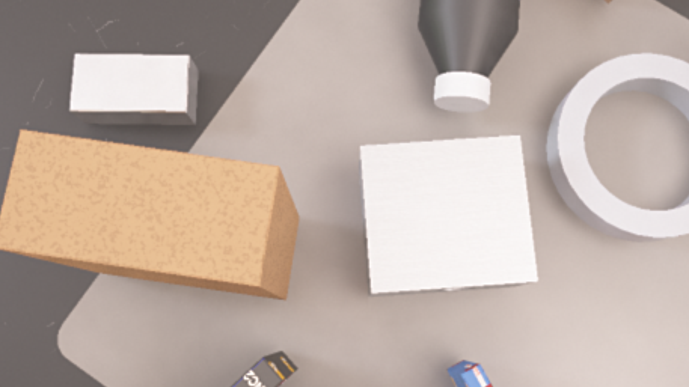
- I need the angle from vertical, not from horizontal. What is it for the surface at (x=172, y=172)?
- About 90 deg
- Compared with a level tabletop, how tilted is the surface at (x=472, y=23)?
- About 28 deg
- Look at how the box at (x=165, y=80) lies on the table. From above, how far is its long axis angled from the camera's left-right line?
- About 1 deg
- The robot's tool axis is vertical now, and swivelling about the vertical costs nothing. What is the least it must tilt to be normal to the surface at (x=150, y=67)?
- About 0 deg
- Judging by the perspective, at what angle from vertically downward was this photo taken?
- About 10 deg
